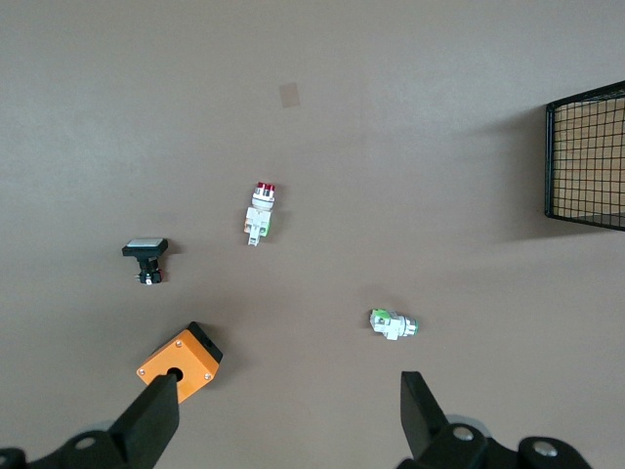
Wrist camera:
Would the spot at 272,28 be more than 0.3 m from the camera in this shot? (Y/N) Y
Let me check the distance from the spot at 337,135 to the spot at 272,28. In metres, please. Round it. Approximately 0.16 m.
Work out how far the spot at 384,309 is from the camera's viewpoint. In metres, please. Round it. 0.55 m or so.
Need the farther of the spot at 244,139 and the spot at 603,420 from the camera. That's the spot at 603,420.
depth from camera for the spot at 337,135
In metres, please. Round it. Roughly 0.51 m.
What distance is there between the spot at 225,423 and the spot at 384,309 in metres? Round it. I get 0.30 m.
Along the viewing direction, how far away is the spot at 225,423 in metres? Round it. About 0.58 m from the camera.
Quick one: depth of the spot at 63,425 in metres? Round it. Around 0.58 m.
